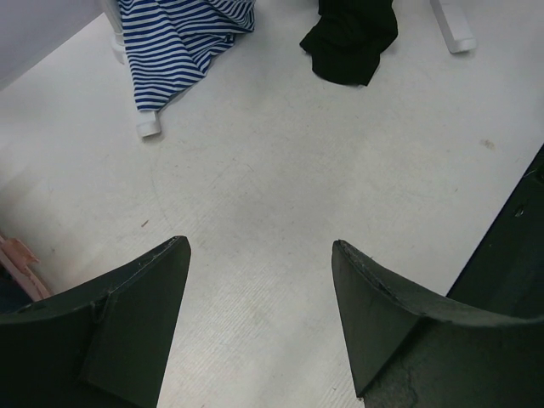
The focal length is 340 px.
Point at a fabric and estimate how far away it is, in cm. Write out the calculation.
Location: (354, 30)
Edges: (301, 42), (391, 42)
Size in the image = 391 - 301 = 90 px
Real size ≈ 13.4 cm
Distance from the camera = focal length · real size / size in the image = 340 · 13.4 / 90 = 50.6 cm
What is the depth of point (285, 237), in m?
0.422
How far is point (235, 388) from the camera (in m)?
0.365
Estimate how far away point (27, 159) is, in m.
0.483
